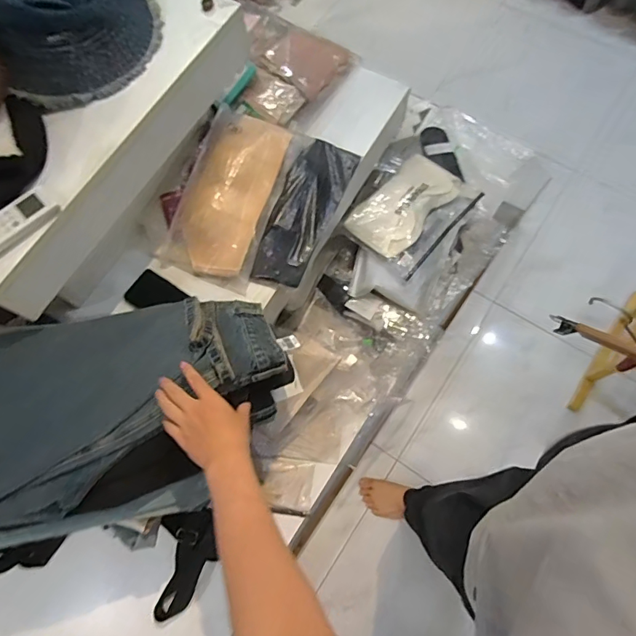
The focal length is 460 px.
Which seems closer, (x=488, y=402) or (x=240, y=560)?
(x=240, y=560)

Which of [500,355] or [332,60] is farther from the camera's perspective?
[500,355]

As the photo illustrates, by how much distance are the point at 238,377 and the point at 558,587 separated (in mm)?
505

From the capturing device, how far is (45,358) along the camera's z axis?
689 mm

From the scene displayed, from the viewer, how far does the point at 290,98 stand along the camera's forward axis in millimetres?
978

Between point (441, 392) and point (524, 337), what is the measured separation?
0.317 meters

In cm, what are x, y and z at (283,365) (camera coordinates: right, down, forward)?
(-5.1, 7.1, 69.4)

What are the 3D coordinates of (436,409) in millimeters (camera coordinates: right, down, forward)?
(367, 283, 1425)

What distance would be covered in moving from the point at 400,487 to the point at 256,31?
1.198 metres

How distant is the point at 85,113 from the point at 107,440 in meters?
0.483

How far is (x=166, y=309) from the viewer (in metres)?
0.754

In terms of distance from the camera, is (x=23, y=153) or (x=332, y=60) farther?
(x=332, y=60)

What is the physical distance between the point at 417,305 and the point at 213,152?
1.819ft

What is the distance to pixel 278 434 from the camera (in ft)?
3.487

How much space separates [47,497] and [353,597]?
3.155 feet

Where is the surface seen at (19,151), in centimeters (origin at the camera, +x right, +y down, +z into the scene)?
(-40.1, -22.4, 62.0)

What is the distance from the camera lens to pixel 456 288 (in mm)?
1165

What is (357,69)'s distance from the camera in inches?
40.05

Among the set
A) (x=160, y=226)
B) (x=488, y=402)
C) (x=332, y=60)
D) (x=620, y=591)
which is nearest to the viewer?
(x=620, y=591)

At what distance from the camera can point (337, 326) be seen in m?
1.070

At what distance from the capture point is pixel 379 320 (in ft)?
3.488

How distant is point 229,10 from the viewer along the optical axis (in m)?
0.742

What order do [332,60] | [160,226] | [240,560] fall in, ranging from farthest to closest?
[332,60] → [160,226] → [240,560]
